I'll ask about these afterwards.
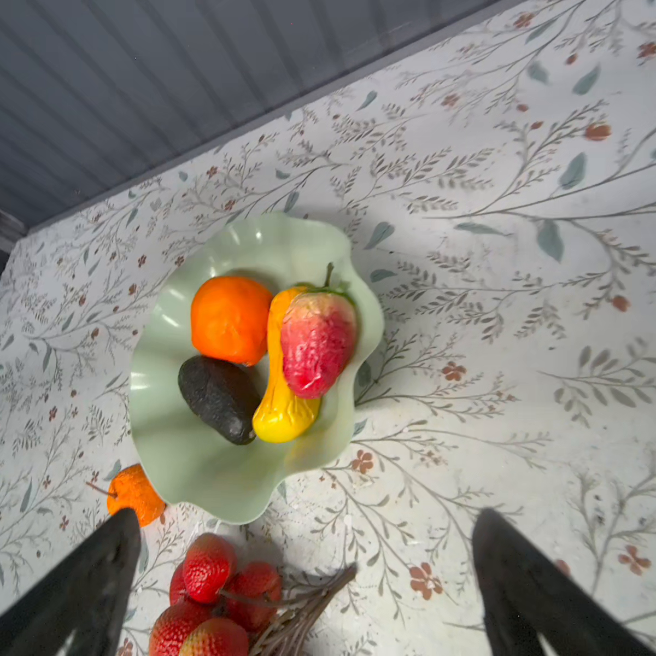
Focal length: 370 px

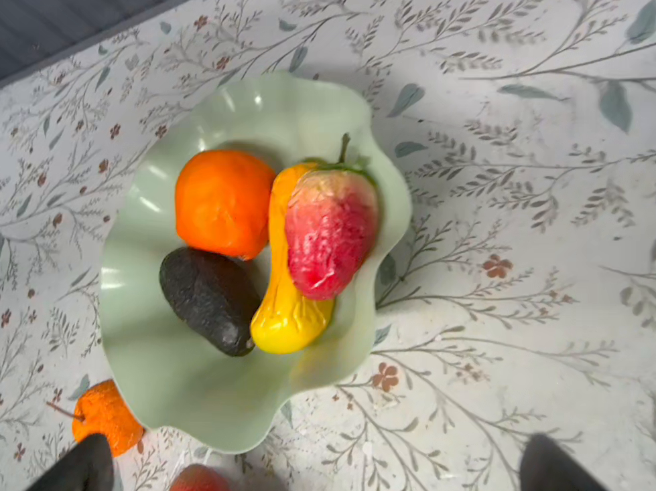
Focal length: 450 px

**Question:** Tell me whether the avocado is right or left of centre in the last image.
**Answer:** left

